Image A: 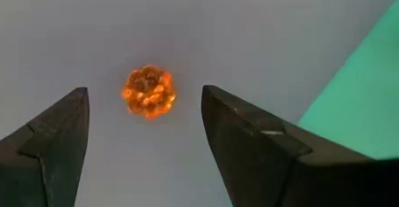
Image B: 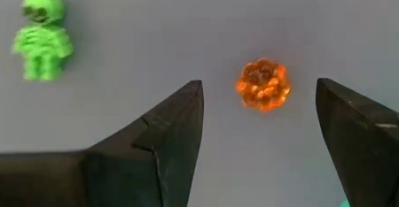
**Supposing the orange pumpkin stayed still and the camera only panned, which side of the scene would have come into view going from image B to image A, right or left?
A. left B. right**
B.

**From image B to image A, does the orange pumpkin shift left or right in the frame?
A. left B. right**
A.

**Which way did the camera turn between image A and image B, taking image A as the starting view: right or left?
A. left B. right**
A.

